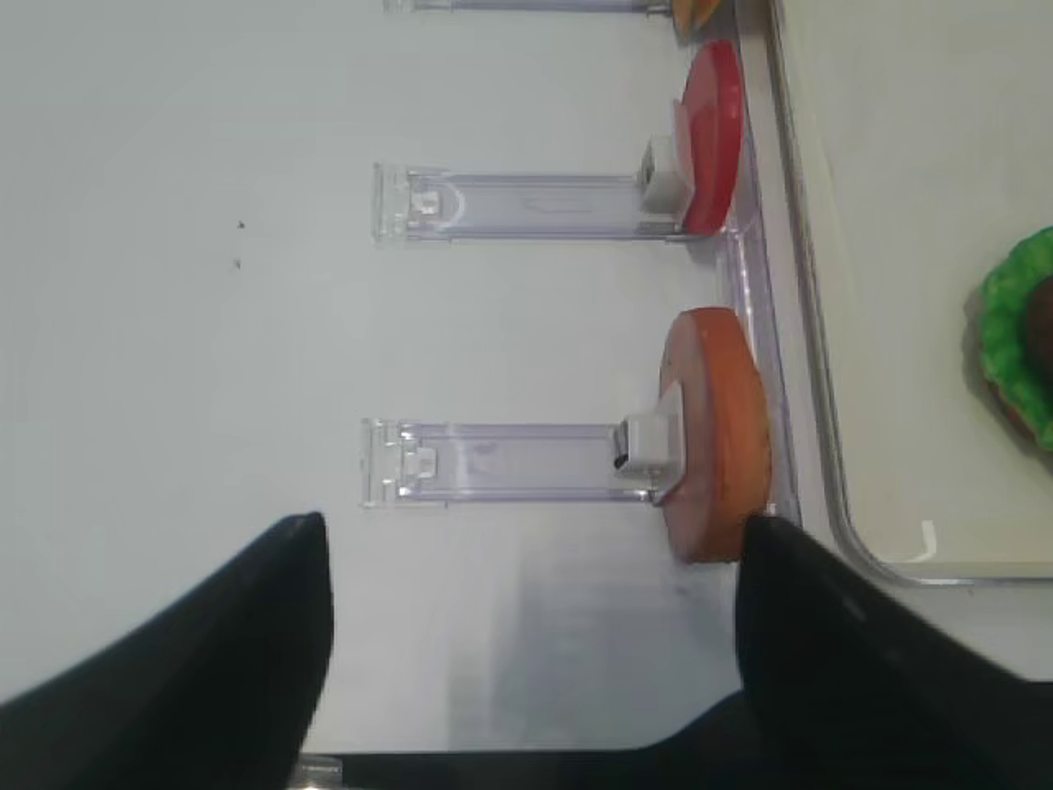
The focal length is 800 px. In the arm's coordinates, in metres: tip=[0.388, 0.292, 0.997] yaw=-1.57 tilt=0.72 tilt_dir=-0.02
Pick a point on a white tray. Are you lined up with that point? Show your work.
White tray: pixel (918, 107)
Spot straight below the gripper: (519, 612)
Error right in the picture ≈ 0.208 m
Error up in the picture ≈ 0.247 m
Picture right, in the arm's axes = (cos(yaw), sin(yaw)) = (cos(-1.57), sin(-1.57)) = (0.001, -1.000)
Picture up, in the arm's axes = (-sin(yaw), cos(yaw)) = (1.000, 0.001)
Move = error right * picture right + error up * picture up = 0.208 * (0.001, -1.000) + 0.247 * (1.000, 0.001) = (0.247, -0.208) m
Target = tip + move = (0.388, 0.292) + (0.247, -0.208) = (0.635, 0.084) m
Distance to move = sqrt(0.247^2 + (-0.208)^2) = 0.323 m
Lined up (within 0.02 m)? 0.323 >= 0.02, so no
